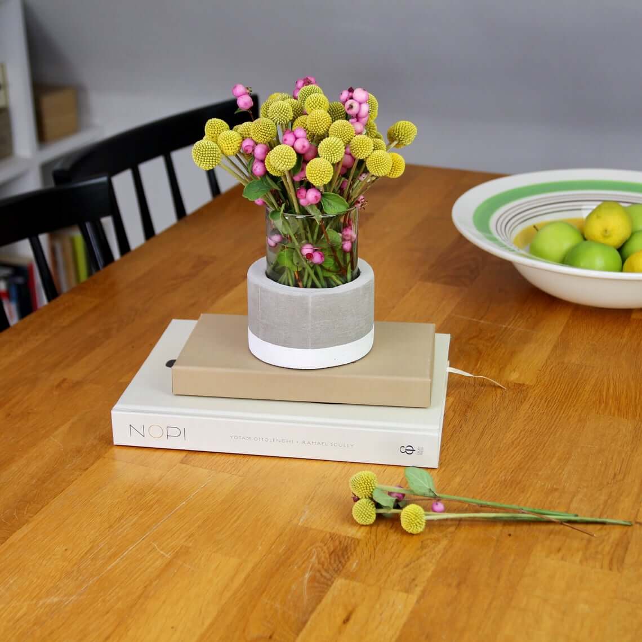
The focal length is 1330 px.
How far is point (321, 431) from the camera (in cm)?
116.4
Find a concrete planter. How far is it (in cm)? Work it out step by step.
Location: (310, 321)
Edges: (247, 317), (373, 322)
Apparent size = √((373 - 247)² + (322 - 317)²) = 126 px
Real size ≈ 11.1 cm
Depth = focal length · real size / apparent size = 1330 · 11.1 / 126 = 117.2 cm
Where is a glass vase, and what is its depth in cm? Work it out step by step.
Location: (312, 249)
Edges: (265, 250), (357, 246)
Apparent size = √((357 - 265)² + (250 - 246)²) = 92 px
Real size ≈ 8.1 cm
Depth = focal length · real size / apparent size = 1330 · 8.1 / 92 = 117.1 cm
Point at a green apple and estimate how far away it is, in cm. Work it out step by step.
Location: (594, 257)
Edges: (567, 253), (622, 261)
Apparent size = √((622 - 567)² + (261 - 253)²) = 56 px
Real size ≈ 5.8 cm
Depth = focal length · real size / apparent size = 1330 · 5.8 / 56 = 137.8 cm
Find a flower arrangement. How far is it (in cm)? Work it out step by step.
Location: (425, 489)
Edges: (353, 494), (629, 525)
Apparent size = √((629 - 353)² + (525 - 494)²) = 278 px
Real size ≈ 22.7 cm
Depth = focal length · real size / apparent size = 1330 · 22.7 / 278 = 108.6 cm
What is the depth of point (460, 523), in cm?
109.7
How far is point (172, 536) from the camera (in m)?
1.081
